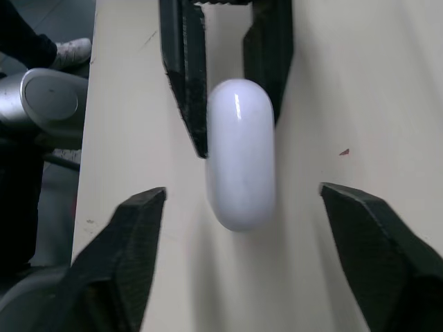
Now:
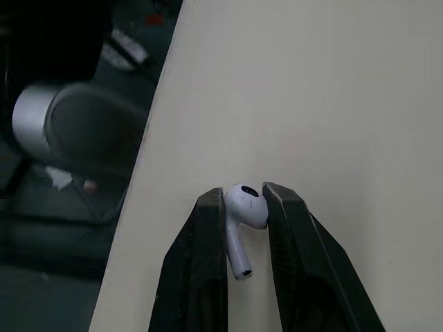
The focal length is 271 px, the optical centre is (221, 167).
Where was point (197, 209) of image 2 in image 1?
on the gripper
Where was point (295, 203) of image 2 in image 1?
on the gripper
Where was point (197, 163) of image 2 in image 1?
out of view
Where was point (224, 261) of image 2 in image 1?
on the gripper
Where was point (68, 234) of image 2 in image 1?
out of view
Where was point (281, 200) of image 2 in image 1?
on the gripper
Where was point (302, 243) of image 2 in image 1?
on the gripper
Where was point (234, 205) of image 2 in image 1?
moved
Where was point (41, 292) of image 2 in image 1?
out of view
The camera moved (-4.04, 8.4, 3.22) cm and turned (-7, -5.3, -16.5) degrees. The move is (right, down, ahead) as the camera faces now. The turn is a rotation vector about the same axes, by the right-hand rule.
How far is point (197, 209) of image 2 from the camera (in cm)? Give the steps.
In image 1: it moves with the camera, so can't triangulate
Depth ~ 7.7 cm
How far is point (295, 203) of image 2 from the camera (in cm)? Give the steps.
In image 1: it moves with the camera, so can't triangulate
Depth ~ 7.7 cm
